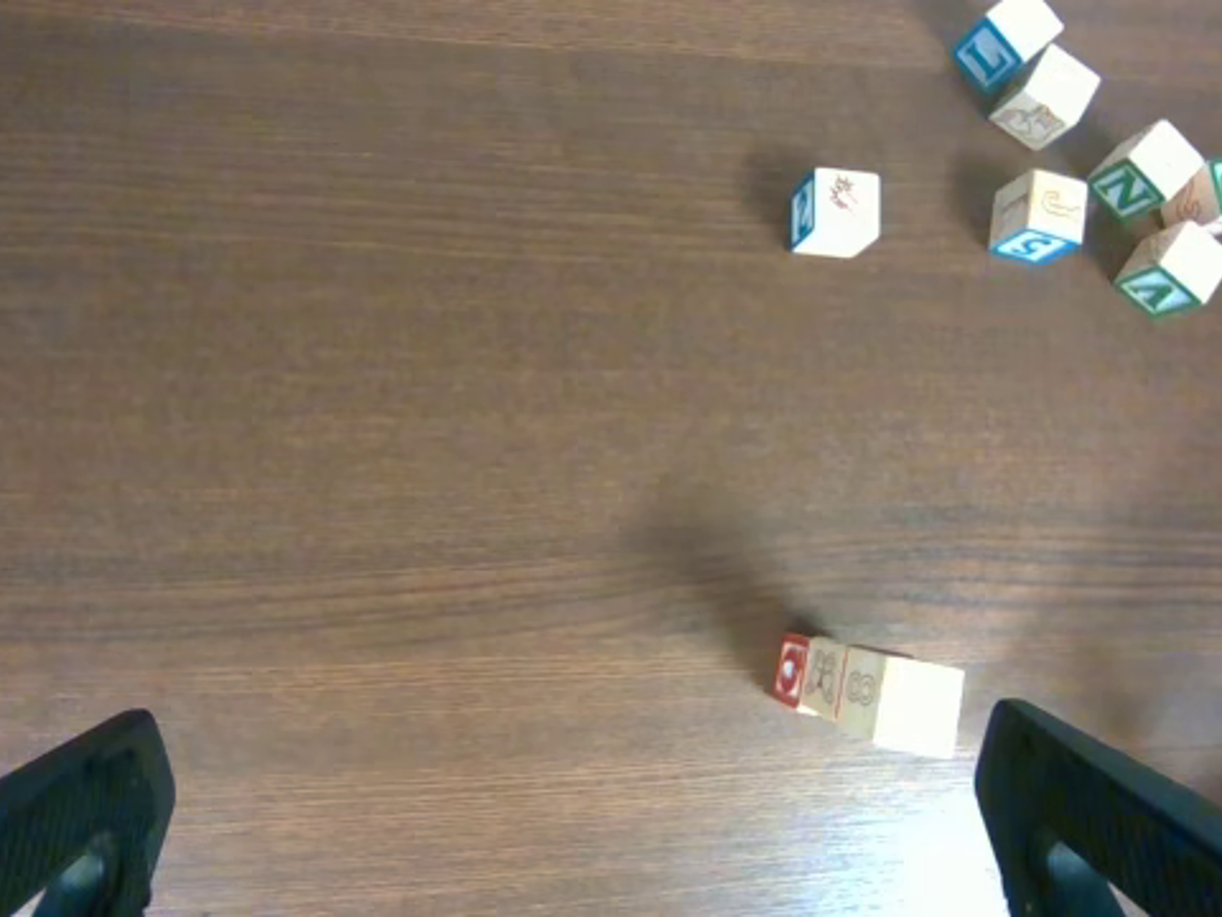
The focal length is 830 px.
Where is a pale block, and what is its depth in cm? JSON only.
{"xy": [1050, 92], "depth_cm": 39.2}
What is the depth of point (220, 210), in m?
0.359
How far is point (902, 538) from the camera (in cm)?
38.7
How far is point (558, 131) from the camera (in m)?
0.386
